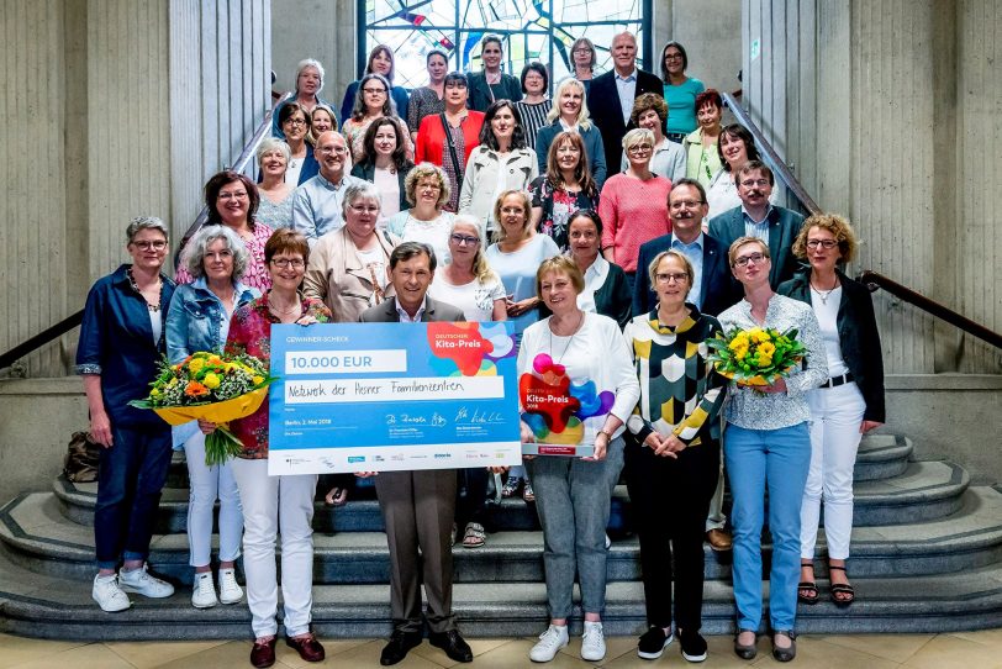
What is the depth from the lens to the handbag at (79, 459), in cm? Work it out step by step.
Edges: (81, 431), (81, 482)
True size across the view ≈ 32.5 cm
Size in pixels = 482 - 431 = 51 px
Focal length ≈ 820 px
Depth = focal length · true size / size in pixels = 820 · 32.5 / 51 = 522.5 cm
